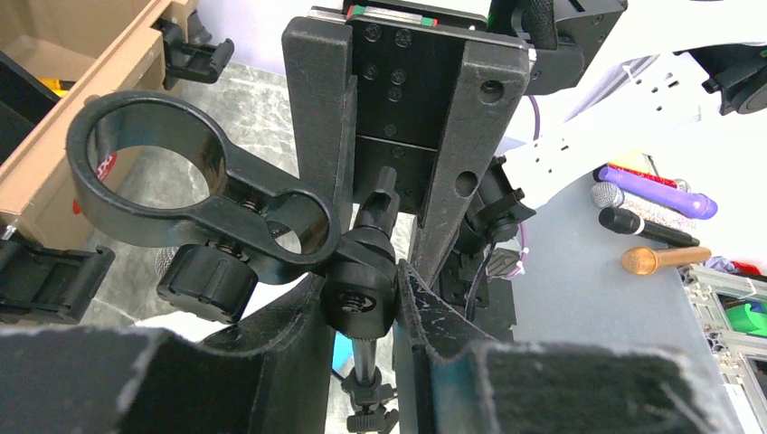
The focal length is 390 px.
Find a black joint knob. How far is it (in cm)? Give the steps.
Position in the image: (209, 280)
Edges: (170, 265), (247, 301)
Apparent size = √((247 - 170)² + (301 - 265)²) = 85 px
Real size ≈ 1.7 cm
Distance from the camera = focal length × real size / apparent size = 390 × 1.7 / 85 = 7.8 cm
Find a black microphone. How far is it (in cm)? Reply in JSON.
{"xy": [619, 219], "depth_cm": 67.7}
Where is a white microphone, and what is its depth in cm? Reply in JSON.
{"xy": [608, 196], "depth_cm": 69.3}
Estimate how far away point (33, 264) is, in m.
0.266
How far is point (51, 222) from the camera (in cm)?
31.6
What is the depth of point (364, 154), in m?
0.159
